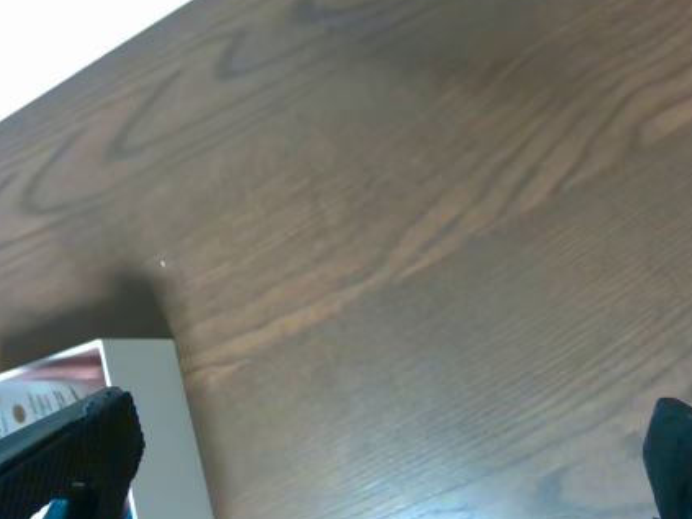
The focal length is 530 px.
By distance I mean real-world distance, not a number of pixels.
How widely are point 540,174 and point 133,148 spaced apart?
14.98 inches

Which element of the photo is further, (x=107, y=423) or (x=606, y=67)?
(x=606, y=67)

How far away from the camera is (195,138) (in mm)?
509

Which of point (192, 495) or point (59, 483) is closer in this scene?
point (59, 483)

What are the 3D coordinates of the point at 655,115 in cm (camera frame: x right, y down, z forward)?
(24.5, -11.4, 39.8)

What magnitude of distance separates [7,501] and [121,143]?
0.512m

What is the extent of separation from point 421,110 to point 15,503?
0.426 meters

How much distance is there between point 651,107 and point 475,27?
0.162 metres

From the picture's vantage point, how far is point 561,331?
39.5cm

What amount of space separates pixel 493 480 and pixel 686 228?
23.9cm

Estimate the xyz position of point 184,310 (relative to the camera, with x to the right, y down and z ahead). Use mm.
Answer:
(-143, 45, 484)

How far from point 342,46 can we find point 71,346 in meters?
0.373

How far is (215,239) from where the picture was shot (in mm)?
487

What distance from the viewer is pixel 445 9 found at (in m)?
0.460

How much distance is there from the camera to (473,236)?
0.424 m

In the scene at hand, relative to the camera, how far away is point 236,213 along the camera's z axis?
19.08 inches

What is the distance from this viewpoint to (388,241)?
0.442 m

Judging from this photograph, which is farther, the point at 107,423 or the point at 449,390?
the point at 449,390

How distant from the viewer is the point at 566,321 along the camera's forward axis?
0.395 meters

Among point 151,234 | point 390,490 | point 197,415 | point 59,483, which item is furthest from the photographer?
point 151,234

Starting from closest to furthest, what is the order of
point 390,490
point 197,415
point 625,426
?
point 625,426 → point 390,490 → point 197,415

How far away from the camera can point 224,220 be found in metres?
0.487

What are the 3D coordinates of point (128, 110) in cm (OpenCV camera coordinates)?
(-21.3, -14.7, 53.4)
